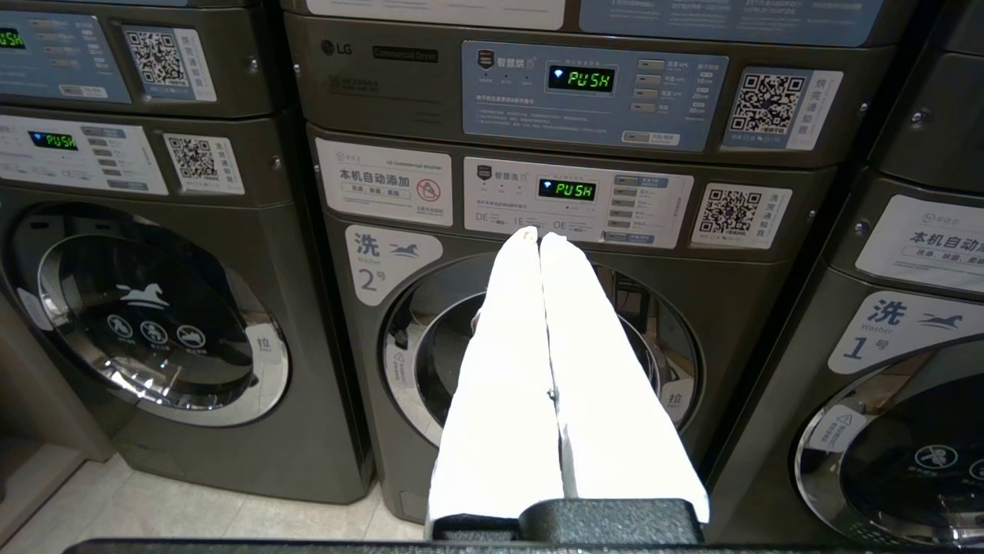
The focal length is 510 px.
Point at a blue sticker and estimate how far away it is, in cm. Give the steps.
Position in the image: (784, 28)
Opposite edges: (580, 23), (873, 23)
Apparent span = 873 - 580 = 293 px
Physical span ≈ 28.2 cm
Depth = focal length * physical span / apparent span = 510 * 28.2 / 293 = 49.1 cm
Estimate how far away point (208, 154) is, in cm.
70.0
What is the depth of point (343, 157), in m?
0.66
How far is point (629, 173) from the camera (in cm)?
60.4
